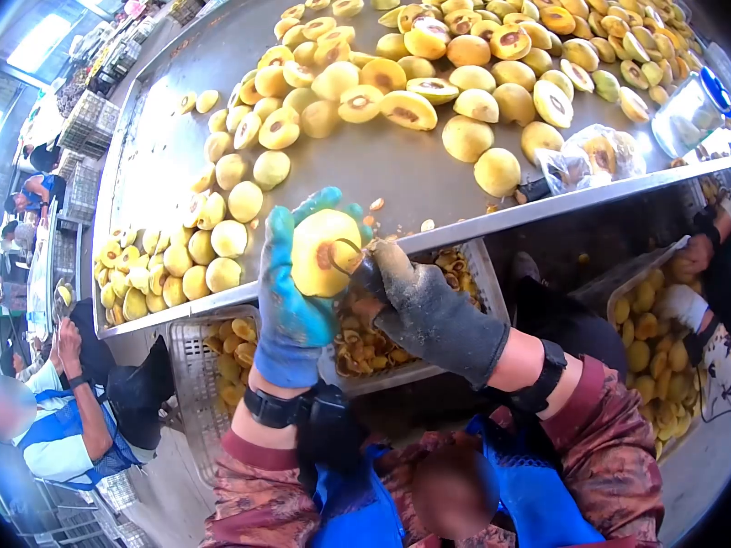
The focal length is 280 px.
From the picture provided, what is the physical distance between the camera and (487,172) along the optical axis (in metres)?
0.307

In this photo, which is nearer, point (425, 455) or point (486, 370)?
point (486, 370)

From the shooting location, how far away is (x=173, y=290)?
1.418 feet

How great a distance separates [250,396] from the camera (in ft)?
0.767

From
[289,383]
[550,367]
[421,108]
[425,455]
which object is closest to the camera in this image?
[550,367]

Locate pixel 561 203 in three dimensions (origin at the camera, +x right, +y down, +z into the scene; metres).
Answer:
(0.221, -0.078, 0.253)

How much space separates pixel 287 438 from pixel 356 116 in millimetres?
411

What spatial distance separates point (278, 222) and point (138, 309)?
1.622 feet

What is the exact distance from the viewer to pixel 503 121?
12.26 inches

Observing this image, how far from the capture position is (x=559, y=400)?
6.95 inches

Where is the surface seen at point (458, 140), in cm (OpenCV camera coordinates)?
(11.9, -16.8, 31.5)

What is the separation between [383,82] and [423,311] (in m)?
0.341

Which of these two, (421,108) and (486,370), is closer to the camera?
(486,370)

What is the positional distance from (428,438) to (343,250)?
0.240 m

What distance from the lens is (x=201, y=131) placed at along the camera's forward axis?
519 mm

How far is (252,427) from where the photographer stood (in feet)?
0.749

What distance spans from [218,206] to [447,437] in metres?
0.472

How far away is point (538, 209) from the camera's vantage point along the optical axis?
0.261 metres

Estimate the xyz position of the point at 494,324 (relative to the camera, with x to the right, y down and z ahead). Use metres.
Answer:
(0.105, 0.041, 0.210)

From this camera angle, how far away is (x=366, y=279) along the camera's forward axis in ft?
0.751

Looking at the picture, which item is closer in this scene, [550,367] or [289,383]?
[550,367]

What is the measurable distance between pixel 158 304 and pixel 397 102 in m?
0.550

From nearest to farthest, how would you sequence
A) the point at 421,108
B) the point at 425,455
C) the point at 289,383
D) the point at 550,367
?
the point at 550,367, the point at 289,383, the point at 425,455, the point at 421,108
